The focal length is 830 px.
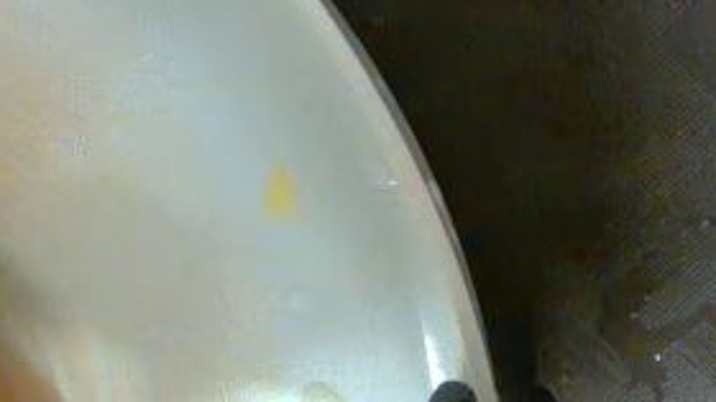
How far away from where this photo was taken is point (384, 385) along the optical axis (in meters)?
0.105

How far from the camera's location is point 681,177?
3.32 inches

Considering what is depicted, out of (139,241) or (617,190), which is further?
(139,241)

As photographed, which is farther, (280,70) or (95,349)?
(95,349)

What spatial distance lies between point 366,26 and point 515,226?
0.028m

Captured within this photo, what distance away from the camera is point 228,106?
10.1cm

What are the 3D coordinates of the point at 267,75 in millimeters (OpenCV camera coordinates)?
(-10, -15, 98)

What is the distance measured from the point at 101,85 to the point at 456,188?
1.81 inches

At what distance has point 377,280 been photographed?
10.1 cm

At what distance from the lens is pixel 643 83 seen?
0.272 ft

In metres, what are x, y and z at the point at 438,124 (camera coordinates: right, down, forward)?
(0.009, -0.009, 0.093)

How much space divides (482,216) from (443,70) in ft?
0.057

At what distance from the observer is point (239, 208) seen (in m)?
0.105

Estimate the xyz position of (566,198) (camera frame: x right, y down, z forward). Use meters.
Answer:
(0.023, 0.000, 0.090)

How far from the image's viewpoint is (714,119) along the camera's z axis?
8.1 cm

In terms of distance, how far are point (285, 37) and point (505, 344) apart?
4.4cm

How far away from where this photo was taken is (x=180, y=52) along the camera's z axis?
0.102 meters

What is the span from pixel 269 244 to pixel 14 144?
0.121ft

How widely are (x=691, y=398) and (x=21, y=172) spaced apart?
88mm

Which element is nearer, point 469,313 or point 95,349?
point 469,313

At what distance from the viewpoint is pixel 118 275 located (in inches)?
4.53
